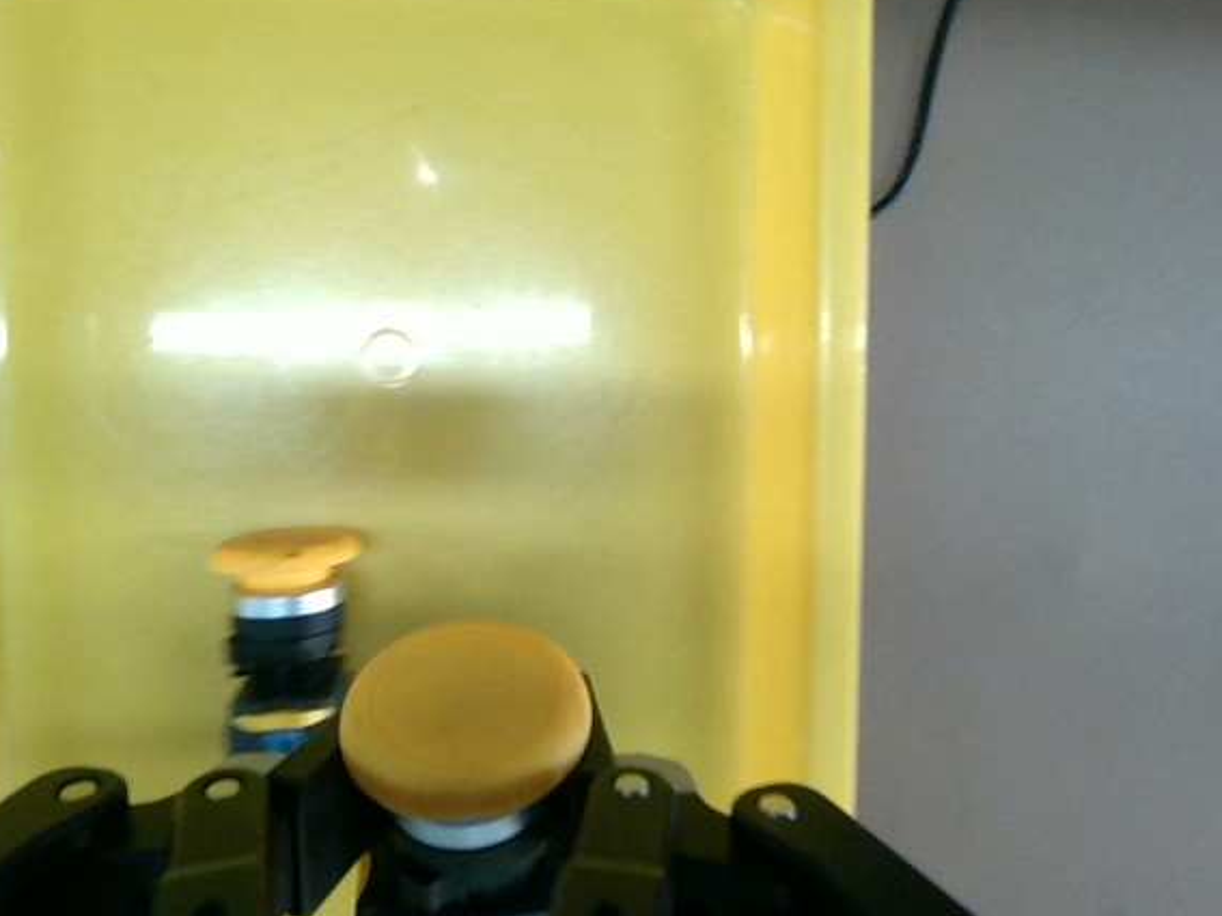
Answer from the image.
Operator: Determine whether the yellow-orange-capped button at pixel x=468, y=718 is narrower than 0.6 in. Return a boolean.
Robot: False
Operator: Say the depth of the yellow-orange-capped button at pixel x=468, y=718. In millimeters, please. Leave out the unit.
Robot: 120
